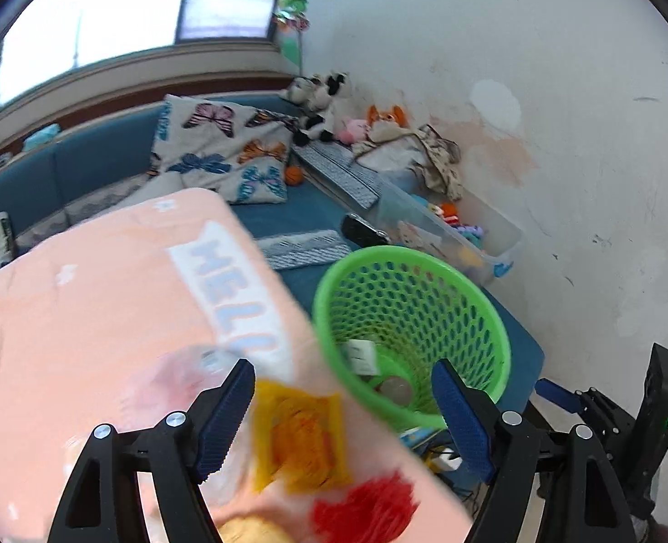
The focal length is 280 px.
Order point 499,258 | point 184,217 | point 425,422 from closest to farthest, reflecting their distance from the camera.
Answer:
point 425,422 → point 184,217 → point 499,258

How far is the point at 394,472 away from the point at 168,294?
313mm

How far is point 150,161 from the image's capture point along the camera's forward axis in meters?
0.88

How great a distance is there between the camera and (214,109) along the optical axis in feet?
2.92

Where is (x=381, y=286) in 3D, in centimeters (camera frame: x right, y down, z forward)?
(7.6, 2.4, 44.7)

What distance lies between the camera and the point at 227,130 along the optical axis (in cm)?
94.4

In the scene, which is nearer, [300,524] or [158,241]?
[300,524]

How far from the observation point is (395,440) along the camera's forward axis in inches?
8.94

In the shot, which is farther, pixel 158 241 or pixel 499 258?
pixel 499 258

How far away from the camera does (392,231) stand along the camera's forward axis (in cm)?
84.1

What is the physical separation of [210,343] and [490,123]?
0.95 meters

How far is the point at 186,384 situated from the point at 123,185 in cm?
109.2

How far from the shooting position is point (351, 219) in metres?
0.89

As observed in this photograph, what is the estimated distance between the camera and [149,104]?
935mm

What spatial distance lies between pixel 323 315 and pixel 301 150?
1.06m

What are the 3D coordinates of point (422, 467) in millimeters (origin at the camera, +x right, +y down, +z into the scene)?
(84, 186, 211)

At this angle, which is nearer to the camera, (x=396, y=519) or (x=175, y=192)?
(x=396, y=519)

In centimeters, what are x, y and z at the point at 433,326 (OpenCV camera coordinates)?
(17.2, 9.3, 45.7)

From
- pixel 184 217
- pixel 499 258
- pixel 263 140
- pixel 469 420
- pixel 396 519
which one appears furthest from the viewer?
pixel 263 140

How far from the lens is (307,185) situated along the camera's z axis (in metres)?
1.19

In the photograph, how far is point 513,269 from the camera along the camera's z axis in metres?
0.80

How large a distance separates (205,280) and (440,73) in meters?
1.01

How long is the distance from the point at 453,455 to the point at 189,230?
60.5 centimetres
